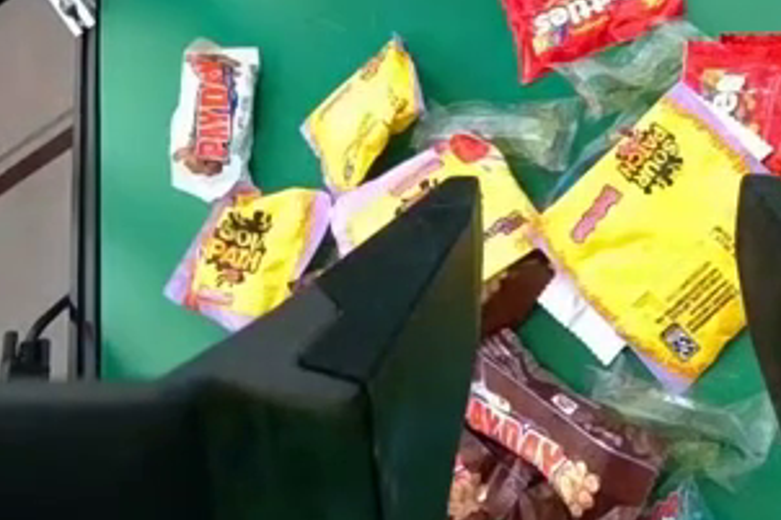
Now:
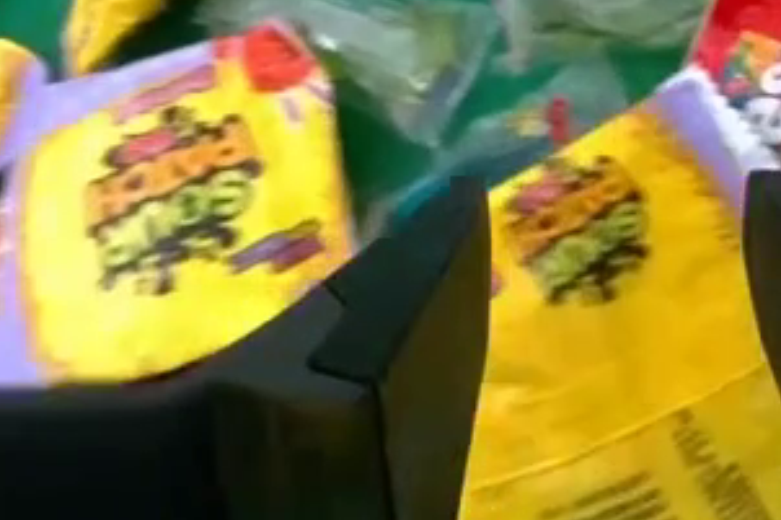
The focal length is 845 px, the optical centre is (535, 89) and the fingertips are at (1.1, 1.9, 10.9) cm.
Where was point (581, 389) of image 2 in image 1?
[669, 230]
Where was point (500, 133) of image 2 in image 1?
[596, 146]
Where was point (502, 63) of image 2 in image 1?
[590, 115]
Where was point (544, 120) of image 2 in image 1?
[617, 133]
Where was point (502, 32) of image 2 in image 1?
[585, 102]
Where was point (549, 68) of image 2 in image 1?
[614, 114]
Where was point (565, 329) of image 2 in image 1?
[654, 203]
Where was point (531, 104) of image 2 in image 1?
[609, 132]
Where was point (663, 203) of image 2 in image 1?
[682, 136]
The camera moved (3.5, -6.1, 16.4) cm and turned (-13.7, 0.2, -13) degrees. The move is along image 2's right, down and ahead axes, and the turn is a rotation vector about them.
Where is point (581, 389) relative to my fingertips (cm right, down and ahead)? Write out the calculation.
Match in image 1: (669, 230)
Lens distortion: small
Without the rotation = (669, 230) rotated by (13.7, -0.2, 13) degrees = (652, 54)
Parallax in y = 54 - 389 = -335 px
Pixels from centre = 54 - 89 = -35 px
Depth = (focal length * move down - pixels from centre * move ahead) / parallax = (845 * (-6.1) - (-35) * 16.4) / (-335) = (-5154.5 - (-574)) / (-335) = -4580.5 / (-335) = 13.7 cm
Right of the camera = (x - centre x) * depth / focal length = (581 - 535) * 13.7 / 845 = 0.7 cm
Down from the camera = (y - centre y) * depth / focal length = (389 - 89) * 13.7 / 845 = 4.9 cm
Offset = (right, down, depth) - fingertips = (0.7, 4.9, 13.7) - (1.1, 1.9, 10.9) = (-0.4, 3.0, 2.8) cm
Between the fingers? no
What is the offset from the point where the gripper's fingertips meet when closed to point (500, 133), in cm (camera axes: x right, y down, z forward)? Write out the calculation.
Match in image 1: (596, 146)
Lens distortion: small
Without the rotation = (596, 146) rotated by (13.7, -0.2, 13) degrees = (602, -44)
Parallax in y = -44 - 133 = -177 px
Pixels from centre = -44 - 89 = -133 px
Depth = (focal length * move down - pixels from centre * move ahead) / parallax = (845 * (-6.1) - (-133) * 16.4) / (-177) = (-5154.5 - (-2181.2)) / (-177) = -2973.3 / (-177) = 16.8 cm
Right of the camera = (x - centre x) * depth / focal length = (500 - 535) * 16.8 / 845 = -0.7 cm
Down from the camera = (y - centre y) * depth / focal length = (133 - 89) * 16.8 / 845 = 0.9 cm
Offset = (right, down, depth) - fingertips = (-0.7, 0.9, 16.8) - (1.1, 1.9, 10.9) = (-1.8, -1.0, 5.9) cm
Between the fingers? no
